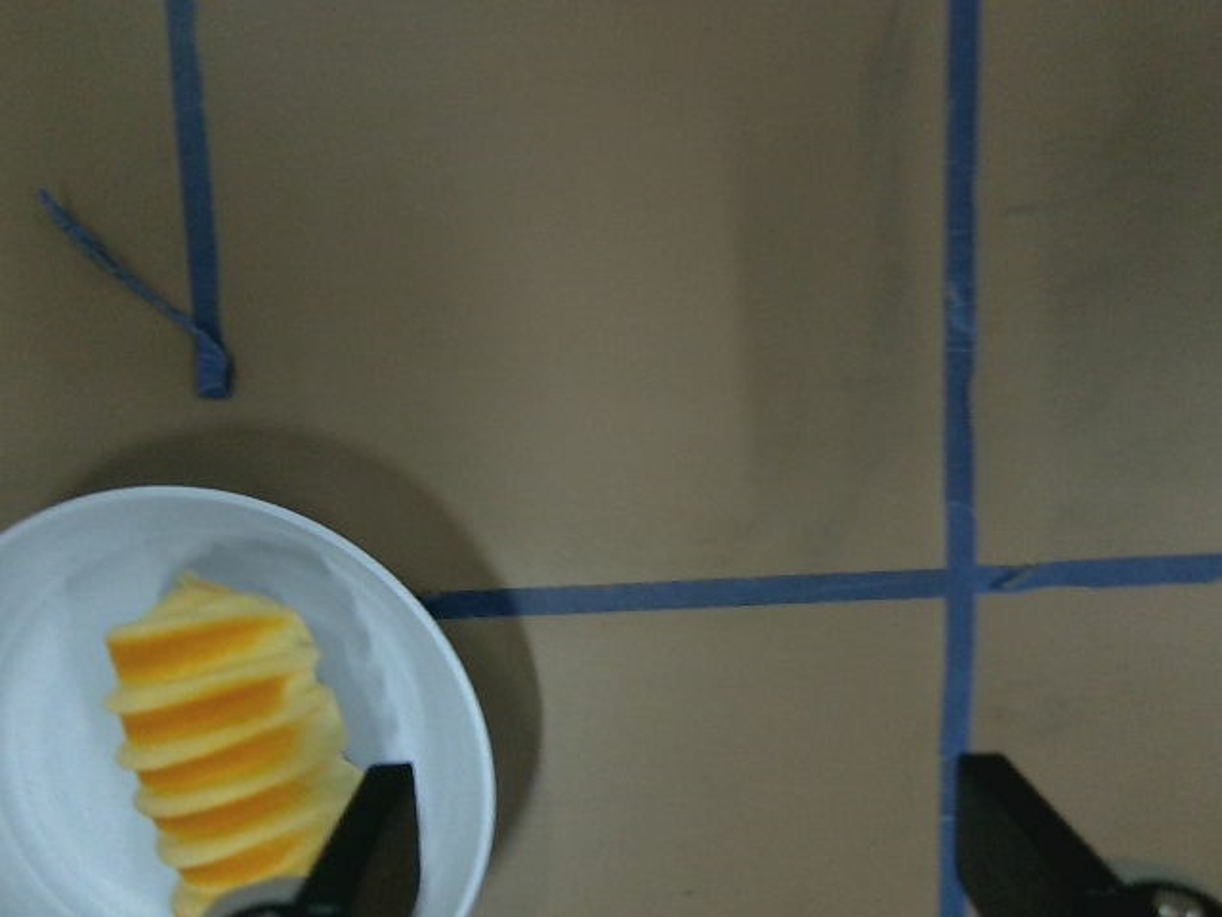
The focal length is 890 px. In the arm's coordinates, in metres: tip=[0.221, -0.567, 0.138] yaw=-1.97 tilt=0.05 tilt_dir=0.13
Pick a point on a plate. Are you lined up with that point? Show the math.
Plate: pixel (86, 564)
Going straight down, the gripper lands at: (662, 601)
Offset right in the image ≈ -0.191 m
Offset up in the image ≈ 0.019 m
Image right, in the arm's axes = (cos(yaw), sin(yaw)) = (cos(-1.97), sin(-1.97)) = (-0.389, -0.921)
Image up, in the arm's axes = (-sin(yaw), cos(yaw)) = (0.921, -0.389)
Move = offset right × image right + offset up × image up = -0.191 × (-0.389, -0.921) + 0.019 × (0.921, -0.389) = (0.092, 0.169) m
New position = tip + move = (0.221, -0.567) + (0.092, 0.169) = (0.313, -0.398) m
Length of the move = √(0.092² + 0.169²) = 0.192 m
Lined up (within 0.02 m)? 0.192 ≥ 0.02, so no
